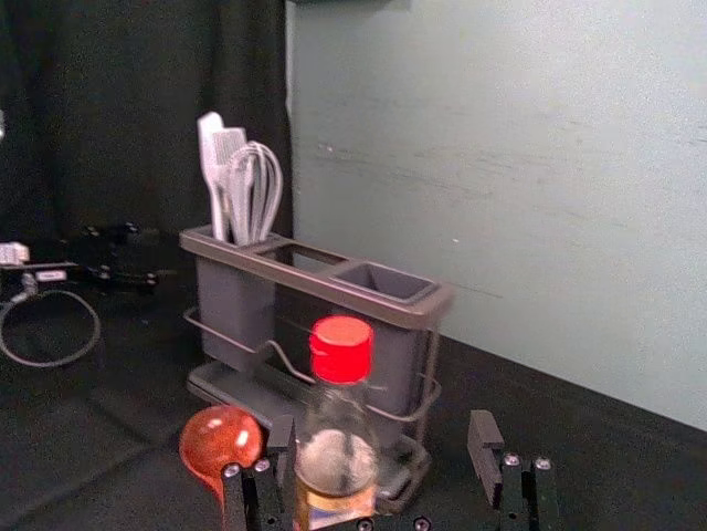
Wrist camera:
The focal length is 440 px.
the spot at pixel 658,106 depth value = 24.2 inches
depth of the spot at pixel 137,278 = 17.0 inches
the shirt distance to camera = Shirt not found
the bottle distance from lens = 7.9 inches
